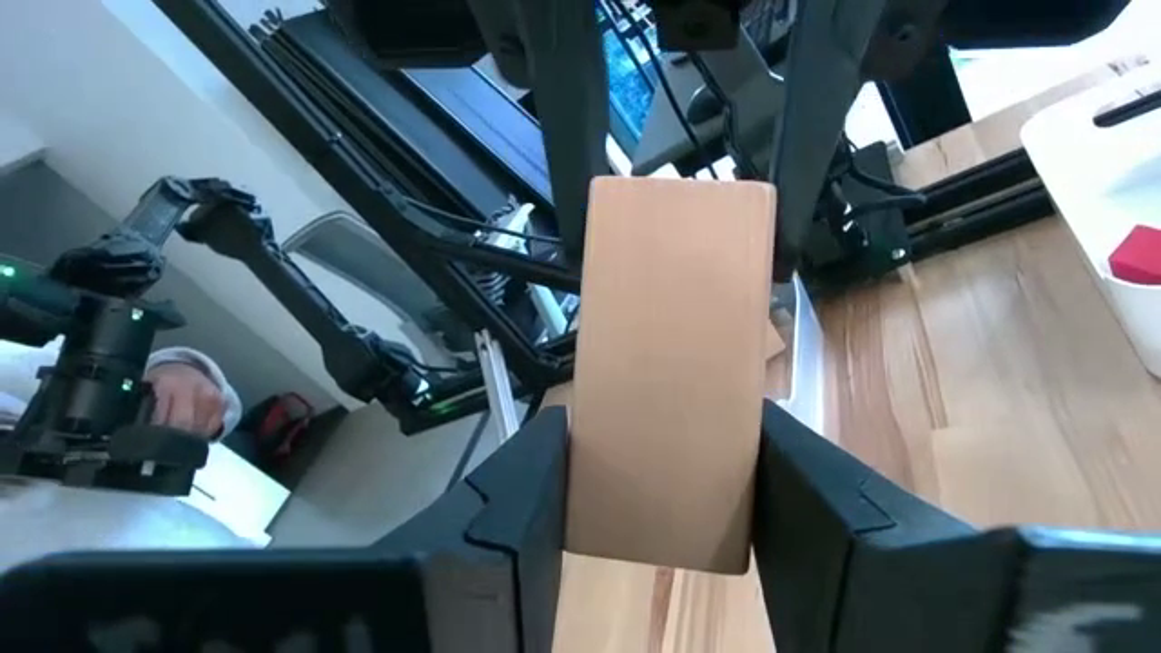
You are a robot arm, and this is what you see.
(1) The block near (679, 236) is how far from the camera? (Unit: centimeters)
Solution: Looks like 9.3 cm.
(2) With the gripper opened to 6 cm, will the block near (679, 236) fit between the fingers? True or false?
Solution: True.
